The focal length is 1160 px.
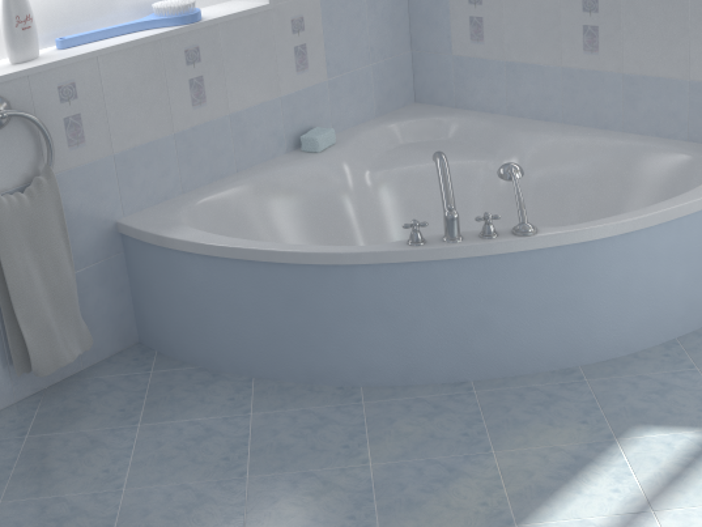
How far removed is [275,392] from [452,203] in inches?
31.4

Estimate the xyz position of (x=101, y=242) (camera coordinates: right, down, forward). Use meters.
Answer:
(-0.81, -0.07, 3.76)

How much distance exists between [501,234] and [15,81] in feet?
4.92

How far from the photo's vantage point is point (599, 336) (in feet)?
11.6

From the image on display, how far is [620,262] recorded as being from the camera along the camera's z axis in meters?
3.45

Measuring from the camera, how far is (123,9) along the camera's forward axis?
3857 mm

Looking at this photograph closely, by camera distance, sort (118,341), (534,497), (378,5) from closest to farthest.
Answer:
(534,497) → (118,341) → (378,5)

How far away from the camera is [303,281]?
11.3 feet

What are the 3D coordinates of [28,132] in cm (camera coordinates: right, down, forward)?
(-97, -39, 347)

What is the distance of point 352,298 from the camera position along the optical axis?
343 centimetres

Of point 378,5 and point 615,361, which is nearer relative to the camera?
point 615,361

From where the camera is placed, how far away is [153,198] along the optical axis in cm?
388

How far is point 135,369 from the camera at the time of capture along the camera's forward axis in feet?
12.4

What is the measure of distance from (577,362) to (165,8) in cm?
176

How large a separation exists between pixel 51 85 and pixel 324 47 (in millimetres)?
1202

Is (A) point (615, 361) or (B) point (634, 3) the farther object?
(B) point (634, 3)

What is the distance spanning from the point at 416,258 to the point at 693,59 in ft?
4.25

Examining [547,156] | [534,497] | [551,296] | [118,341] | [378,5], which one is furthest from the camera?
[378,5]

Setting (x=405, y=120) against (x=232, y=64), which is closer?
(x=232, y=64)

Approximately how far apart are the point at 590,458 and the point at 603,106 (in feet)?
5.19

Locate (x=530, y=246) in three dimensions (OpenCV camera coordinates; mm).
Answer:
(517, -50, 3353)

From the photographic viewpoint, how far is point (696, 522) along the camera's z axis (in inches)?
110

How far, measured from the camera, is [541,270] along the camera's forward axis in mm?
3397
